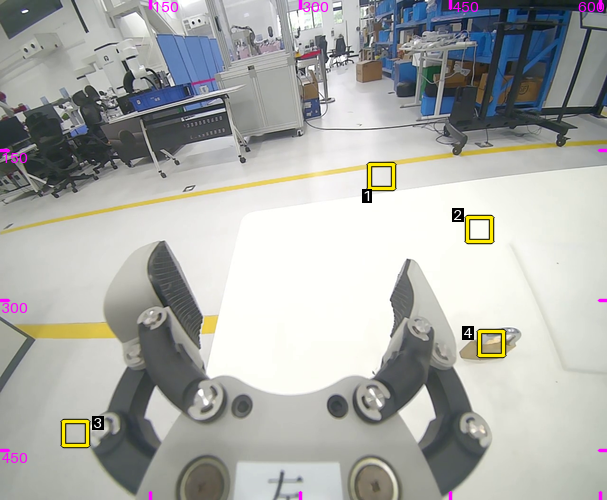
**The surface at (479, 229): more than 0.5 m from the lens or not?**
no

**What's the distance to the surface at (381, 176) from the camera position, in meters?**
1.86 m

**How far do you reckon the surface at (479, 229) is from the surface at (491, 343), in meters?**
0.23 m

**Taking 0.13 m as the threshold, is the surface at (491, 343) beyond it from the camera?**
yes

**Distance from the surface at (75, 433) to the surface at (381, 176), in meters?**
2.37 m

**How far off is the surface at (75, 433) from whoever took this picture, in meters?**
0.85 m

